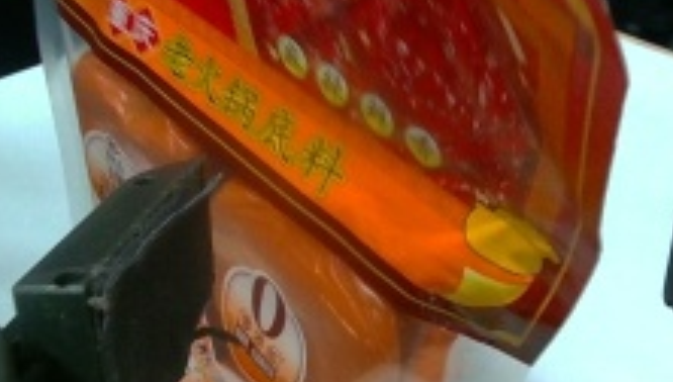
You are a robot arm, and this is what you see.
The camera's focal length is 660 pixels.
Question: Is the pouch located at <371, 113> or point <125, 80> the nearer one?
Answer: the pouch located at <371, 113>

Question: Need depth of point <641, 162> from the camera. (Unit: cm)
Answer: 40.5 cm

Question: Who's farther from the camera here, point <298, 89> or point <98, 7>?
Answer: point <98, 7>

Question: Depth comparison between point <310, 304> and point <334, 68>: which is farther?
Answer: point <310, 304>

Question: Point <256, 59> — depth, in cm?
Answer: 14.6 cm

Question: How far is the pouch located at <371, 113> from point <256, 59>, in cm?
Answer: 3.2 cm

